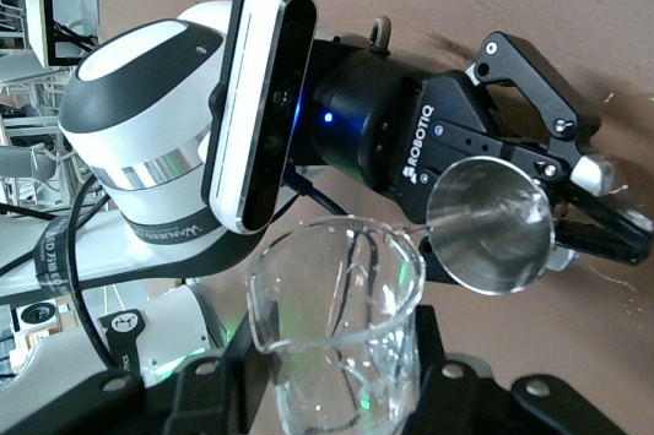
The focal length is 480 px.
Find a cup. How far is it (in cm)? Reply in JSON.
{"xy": [336, 287], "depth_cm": 16.3}
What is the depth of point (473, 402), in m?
0.105
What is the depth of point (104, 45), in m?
0.311
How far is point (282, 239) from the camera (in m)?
0.163
